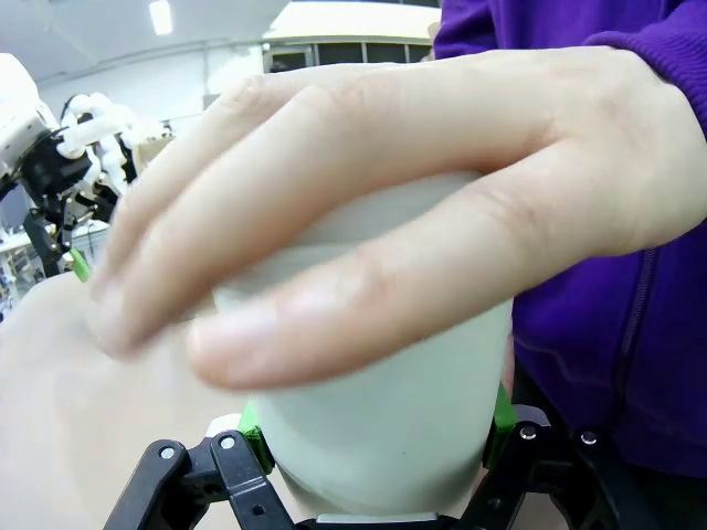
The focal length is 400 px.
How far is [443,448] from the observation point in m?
0.088

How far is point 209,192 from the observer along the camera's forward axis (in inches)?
2.68

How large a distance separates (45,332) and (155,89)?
5.916 metres

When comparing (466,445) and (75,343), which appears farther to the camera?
(75,343)

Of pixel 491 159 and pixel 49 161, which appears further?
pixel 49 161

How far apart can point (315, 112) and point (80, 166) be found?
443mm

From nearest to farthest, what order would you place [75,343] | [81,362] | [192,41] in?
[81,362] < [75,343] < [192,41]

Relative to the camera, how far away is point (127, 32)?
353.9 centimetres

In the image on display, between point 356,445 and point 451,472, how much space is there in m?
0.031

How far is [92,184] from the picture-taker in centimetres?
41.6

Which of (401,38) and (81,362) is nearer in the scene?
(81,362)

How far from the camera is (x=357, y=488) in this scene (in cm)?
9.2

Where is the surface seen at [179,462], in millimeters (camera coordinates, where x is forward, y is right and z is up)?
(87, -44, -47)

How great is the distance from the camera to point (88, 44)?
3.460m

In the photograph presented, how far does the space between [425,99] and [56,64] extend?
592.9cm

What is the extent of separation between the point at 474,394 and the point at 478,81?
6.7 cm

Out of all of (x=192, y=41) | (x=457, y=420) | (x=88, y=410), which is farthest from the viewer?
(x=192, y=41)

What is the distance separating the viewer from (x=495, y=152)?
0.235 ft

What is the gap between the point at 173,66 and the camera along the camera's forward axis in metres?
5.019

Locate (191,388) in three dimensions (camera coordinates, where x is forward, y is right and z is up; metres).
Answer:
(0.339, -0.149, -0.104)

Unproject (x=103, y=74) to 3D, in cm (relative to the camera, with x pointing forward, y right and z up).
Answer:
(462.3, -372.6, 297.7)

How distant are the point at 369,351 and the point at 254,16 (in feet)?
17.444

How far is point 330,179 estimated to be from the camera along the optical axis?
66 millimetres
